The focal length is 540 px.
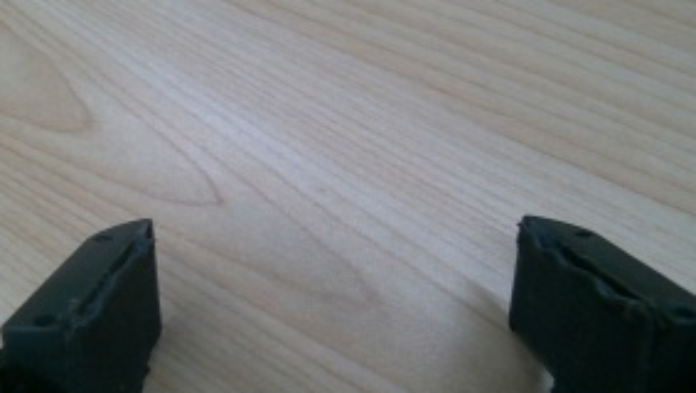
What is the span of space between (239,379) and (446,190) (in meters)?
0.062

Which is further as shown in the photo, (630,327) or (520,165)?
(520,165)

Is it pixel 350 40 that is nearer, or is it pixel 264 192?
pixel 264 192

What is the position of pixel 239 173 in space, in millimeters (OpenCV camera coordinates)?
(-25, -5, 122)

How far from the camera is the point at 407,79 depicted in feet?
0.466

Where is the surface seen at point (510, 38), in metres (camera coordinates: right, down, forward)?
(0.044, -0.044, 0.154)

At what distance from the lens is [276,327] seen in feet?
0.342

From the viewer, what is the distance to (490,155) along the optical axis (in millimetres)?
132

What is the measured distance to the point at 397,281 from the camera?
0.368 feet

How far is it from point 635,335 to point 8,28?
0.160 metres

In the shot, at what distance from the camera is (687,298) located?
6.8 cm

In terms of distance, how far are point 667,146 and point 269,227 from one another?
99mm

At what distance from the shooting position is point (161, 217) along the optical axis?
0.114 meters

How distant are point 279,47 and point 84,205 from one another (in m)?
0.065

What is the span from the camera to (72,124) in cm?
12.5

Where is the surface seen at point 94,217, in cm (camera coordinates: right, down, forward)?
(-5.6, 0.5, 11.2)

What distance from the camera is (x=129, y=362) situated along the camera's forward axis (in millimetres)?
72

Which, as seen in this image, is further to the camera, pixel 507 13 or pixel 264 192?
pixel 507 13

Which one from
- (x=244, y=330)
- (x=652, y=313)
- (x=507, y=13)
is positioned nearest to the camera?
(x=652, y=313)

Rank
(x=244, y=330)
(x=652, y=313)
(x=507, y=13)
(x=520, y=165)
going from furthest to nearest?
(x=507, y=13) > (x=520, y=165) > (x=244, y=330) > (x=652, y=313)

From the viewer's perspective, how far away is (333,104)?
13.6cm

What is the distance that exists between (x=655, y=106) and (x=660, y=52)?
2.1 cm

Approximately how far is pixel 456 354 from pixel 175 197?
0.068m
